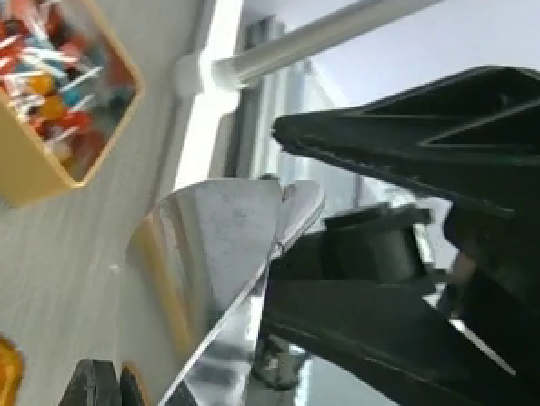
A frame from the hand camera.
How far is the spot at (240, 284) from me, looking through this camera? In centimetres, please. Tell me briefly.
Maybe 13.4cm.
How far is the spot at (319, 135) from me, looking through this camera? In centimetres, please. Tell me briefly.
Maybe 20.8cm.
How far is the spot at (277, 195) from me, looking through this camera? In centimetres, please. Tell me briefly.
Maybe 16.9cm.
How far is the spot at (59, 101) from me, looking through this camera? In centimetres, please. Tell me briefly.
Maybe 43.7cm.
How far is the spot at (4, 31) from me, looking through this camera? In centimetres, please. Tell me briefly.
Maybe 40.7cm.
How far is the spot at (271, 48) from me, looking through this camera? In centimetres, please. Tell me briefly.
Maybe 57.6cm.
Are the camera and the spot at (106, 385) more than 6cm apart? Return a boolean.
True
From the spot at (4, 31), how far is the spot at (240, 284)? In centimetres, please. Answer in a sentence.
That's roughly 33.1cm.
